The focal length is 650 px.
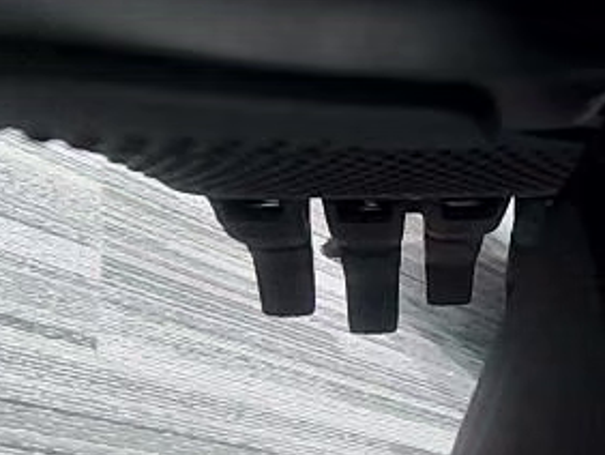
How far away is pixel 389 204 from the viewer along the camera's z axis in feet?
0.389

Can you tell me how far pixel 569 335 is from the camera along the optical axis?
0.196ft

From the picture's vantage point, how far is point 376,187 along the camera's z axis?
0.089 meters

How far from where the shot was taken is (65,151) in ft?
2.097

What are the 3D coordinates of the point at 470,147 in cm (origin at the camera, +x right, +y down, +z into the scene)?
(1.8, -0.9, 6.9)

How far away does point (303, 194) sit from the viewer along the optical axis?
9.6 centimetres

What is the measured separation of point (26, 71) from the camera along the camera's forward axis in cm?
6.4

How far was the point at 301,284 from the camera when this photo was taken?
0.514 ft

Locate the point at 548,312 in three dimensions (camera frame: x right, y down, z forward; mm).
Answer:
(25, 9, 63)

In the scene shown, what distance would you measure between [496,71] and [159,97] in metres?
0.031

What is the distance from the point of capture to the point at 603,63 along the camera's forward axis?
0.176 feet

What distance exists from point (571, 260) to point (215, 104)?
0.122 feet

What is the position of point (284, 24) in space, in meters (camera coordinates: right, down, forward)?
(-0.001, -0.016, 0.056)

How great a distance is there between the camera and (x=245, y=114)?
65 millimetres
